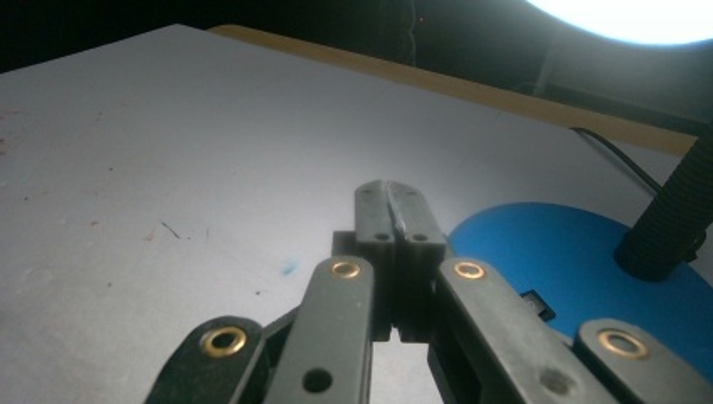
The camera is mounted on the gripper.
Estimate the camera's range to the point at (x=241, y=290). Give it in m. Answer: About 0.201 metres from the camera.
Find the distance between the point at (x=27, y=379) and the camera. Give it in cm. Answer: Somewhere near 16.4 centimetres.
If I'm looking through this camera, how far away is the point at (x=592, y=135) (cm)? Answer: Close to 31.8 centimetres.
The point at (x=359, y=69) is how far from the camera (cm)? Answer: Looks like 47.0 centimetres.
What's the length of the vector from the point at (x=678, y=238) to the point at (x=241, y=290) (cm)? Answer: ~21.2 centimetres
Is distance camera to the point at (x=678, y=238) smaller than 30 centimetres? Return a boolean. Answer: True
